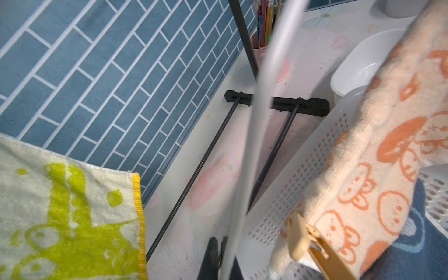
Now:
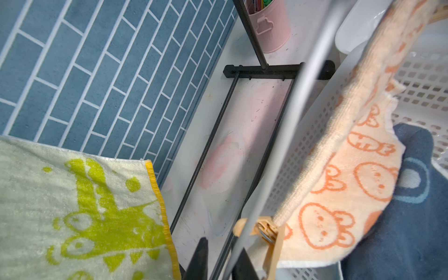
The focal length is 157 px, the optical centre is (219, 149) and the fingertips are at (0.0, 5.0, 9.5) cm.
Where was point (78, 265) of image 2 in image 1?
out of view
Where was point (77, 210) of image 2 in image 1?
[44, 223]
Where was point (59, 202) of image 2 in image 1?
[26, 212]
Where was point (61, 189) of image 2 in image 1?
[32, 196]
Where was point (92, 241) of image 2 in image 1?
[53, 263]
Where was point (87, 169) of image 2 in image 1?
[67, 176]
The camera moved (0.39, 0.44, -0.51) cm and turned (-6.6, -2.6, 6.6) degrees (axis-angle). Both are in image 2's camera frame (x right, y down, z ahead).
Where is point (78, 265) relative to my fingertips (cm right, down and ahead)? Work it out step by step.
Same point in image 1: out of view, so can't triangulate
Estimated depth ≈ 17.1 cm
Right of the camera ≈ -15.4 cm
Down from the camera ≈ 11.8 cm
Offset = (right, down, depth) - fingertips = (-15.4, 11.8, 17.1) - (0.0, 5.0, 9.5) = (-15.4, 6.8, 7.6) cm
Between the fingers? no
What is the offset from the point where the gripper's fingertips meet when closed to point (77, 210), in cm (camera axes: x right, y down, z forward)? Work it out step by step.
Same point in image 1: (44, 223)
Lens distortion: small
Without the rotation = (44, 223) rotated by (6.6, 2.6, -6.6) degrees = (75, 216)
Disparity in y = 216 - 210 = 6 px, too small to triangulate
Estimated depth ≈ 20.7 cm
Right of the camera ≈ -18.7 cm
Down from the camera ≈ 7.4 cm
Offset = (right, down, depth) - fingertips = (-18.7, 7.4, 20.7) - (0.0, 5.0, 9.5) = (-18.7, 2.4, 11.2) cm
Between the fingers? no
